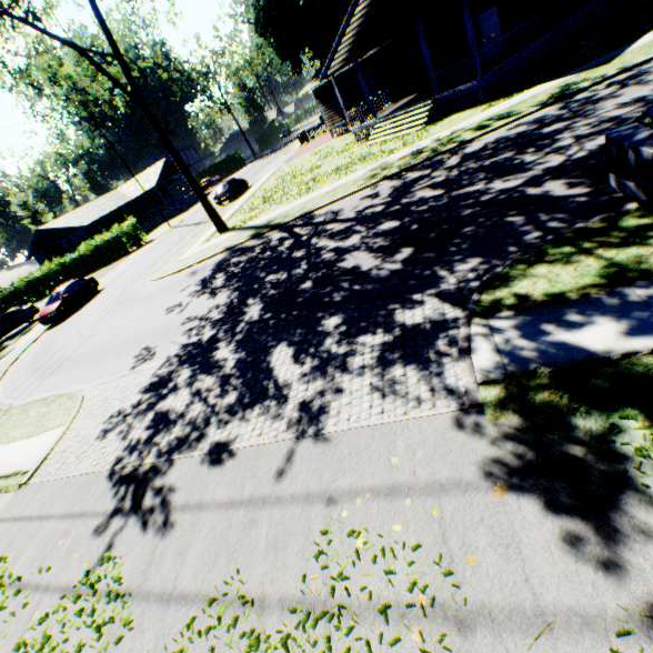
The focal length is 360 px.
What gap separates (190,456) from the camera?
6.20 m

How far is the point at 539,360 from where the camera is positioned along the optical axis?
14.6 ft

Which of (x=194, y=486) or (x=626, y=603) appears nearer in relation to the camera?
(x=626, y=603)

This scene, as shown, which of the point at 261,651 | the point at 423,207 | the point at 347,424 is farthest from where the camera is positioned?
the point at 423,207

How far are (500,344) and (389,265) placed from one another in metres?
4.03

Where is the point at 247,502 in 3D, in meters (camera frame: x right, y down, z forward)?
(-1.10, 2.44, 4.85)

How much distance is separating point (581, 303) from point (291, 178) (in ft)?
84.8

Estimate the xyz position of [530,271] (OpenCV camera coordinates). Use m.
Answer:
(3.32, -0.89, 5.88)

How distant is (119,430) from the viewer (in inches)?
317

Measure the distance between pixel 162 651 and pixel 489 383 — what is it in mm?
4825

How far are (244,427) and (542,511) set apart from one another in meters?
4.47

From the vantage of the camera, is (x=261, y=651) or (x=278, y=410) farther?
(x=278, y=410)

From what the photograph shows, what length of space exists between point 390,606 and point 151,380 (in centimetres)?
825

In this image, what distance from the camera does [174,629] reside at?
3.90 metres

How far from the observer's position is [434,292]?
6758 millimetres

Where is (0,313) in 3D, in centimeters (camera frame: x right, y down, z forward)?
(-4581, -176, 4921)

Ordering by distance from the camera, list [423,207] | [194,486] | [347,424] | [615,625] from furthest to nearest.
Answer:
[423,207], [194,486], [347,424], [615,625]

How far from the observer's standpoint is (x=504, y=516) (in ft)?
11.0

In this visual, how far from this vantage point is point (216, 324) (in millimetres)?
10537

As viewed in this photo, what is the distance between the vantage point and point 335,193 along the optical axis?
1631 centimetres

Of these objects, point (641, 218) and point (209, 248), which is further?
point (209, 248)

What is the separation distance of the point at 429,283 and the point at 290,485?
4.57 metres

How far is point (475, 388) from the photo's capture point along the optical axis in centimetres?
457
